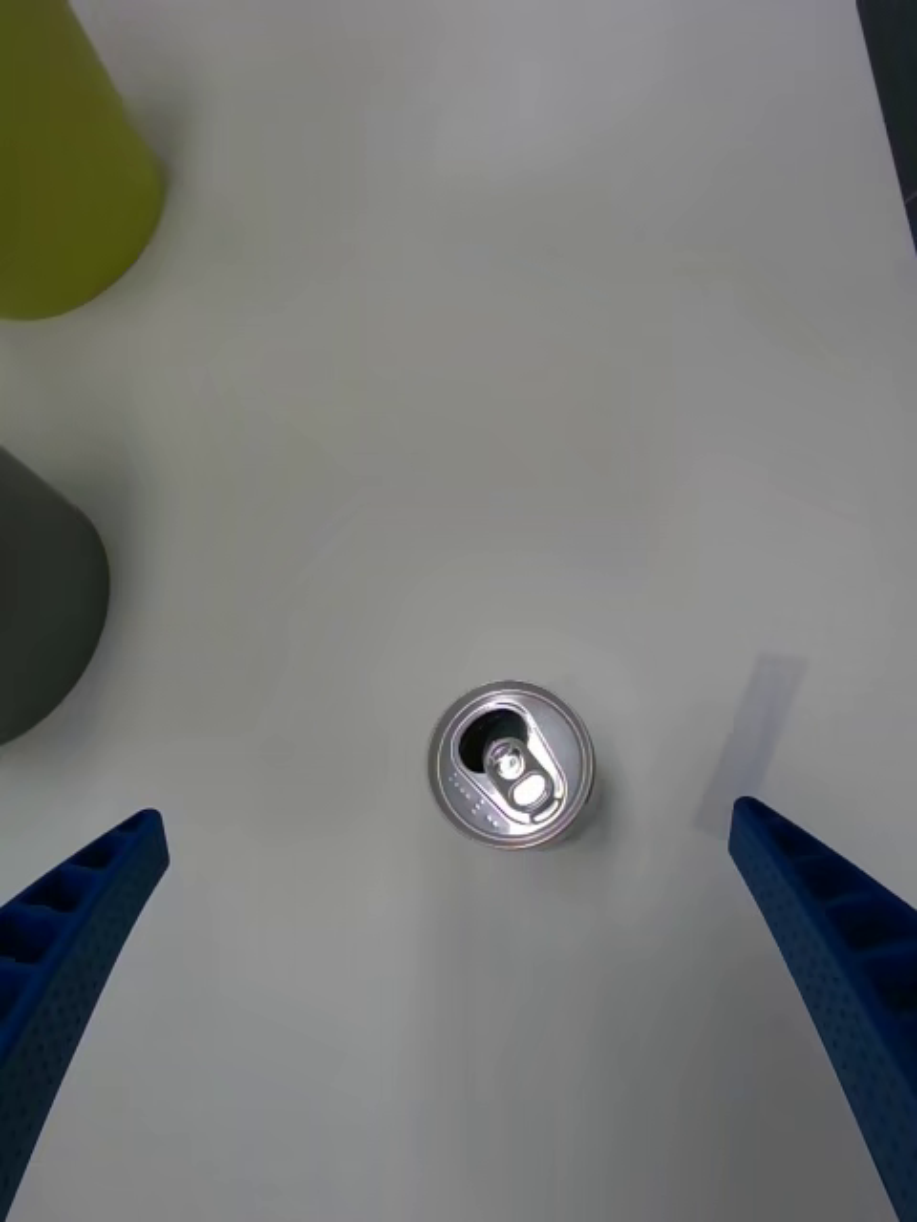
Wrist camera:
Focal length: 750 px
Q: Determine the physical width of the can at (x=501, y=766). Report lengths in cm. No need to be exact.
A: 5
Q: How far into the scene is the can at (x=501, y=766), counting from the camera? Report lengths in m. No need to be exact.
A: 0.23
